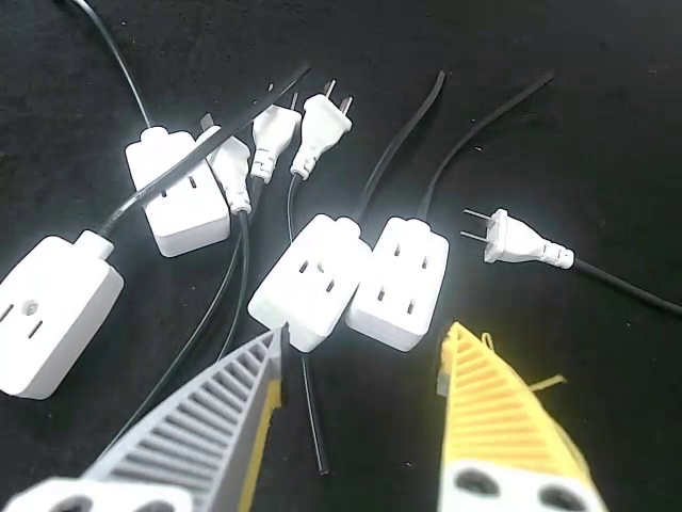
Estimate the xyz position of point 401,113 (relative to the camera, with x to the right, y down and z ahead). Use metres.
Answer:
(0.039, -0.074, 0.264)

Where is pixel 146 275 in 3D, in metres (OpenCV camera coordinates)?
(-0.074, 0.010, 0.197)

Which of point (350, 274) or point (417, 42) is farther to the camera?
point (417, 42)

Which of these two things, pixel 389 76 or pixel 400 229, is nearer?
pixel 400 229

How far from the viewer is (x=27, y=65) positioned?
24.4 cm

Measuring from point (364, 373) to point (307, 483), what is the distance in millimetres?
44

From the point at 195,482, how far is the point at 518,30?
13.04 inches

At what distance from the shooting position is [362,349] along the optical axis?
0.640ft

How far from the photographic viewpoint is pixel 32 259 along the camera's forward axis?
0.564ft

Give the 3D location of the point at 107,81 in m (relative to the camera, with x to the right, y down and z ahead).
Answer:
(-0.112, -0.085, 0.245)

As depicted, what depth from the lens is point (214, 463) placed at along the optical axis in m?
0.083

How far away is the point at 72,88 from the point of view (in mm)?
240

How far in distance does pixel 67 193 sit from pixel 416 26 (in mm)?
223

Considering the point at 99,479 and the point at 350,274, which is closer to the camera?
the point at 99,479

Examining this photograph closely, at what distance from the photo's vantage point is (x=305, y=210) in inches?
8.83

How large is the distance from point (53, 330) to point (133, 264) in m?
0.044

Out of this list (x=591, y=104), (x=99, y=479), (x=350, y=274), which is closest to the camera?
(x=99, y=479)

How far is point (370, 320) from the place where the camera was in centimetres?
18.1

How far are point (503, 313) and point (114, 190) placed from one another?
17.9 centimetres

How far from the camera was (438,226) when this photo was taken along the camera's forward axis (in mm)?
230

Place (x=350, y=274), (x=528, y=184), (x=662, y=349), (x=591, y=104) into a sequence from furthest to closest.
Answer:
(x=591, y=104) > (x=528, y=184) > (x=662, y=349) > (x=350, y=274)

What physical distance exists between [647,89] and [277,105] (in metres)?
0.236

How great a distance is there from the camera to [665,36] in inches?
13.44
